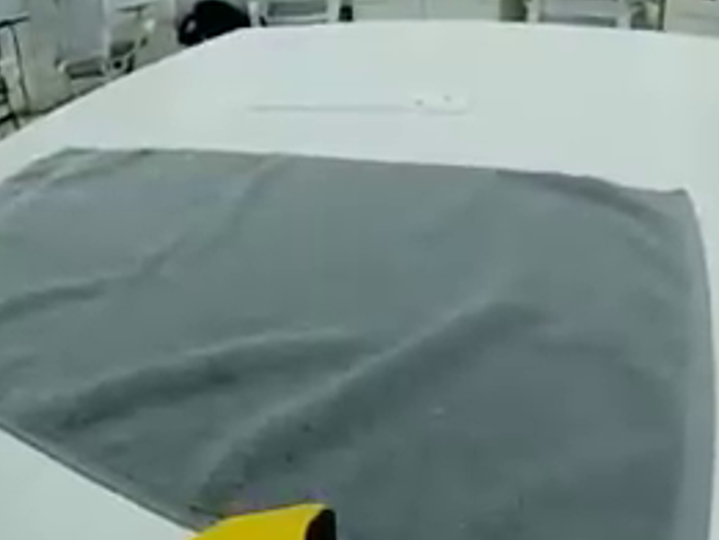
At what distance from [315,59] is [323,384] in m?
0.751

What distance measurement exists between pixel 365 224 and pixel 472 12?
8.418ft

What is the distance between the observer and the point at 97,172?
23.25 inches

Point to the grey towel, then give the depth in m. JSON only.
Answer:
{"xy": [331, 351], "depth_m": 0.301}

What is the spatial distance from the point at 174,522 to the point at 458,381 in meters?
0.147

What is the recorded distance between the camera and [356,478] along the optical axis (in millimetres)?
231

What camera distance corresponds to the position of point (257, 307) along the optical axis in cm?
34.3

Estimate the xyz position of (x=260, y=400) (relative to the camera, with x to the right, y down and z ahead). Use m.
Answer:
(-0.050, 0.062, 0.277)

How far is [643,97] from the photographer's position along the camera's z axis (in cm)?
60.1

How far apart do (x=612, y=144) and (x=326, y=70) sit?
482 millimetres

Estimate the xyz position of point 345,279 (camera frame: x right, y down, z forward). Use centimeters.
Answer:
(-0.9, 0.6, 35.6)

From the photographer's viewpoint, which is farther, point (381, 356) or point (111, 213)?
point (111, 213)

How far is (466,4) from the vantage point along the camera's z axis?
8.541ft

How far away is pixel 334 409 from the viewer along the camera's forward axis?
26.6cm

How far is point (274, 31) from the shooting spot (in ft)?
4.015

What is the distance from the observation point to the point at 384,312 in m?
0.322

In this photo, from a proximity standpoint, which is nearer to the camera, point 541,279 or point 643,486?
point 643,486

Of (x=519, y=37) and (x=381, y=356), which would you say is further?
(x=519, y=37)
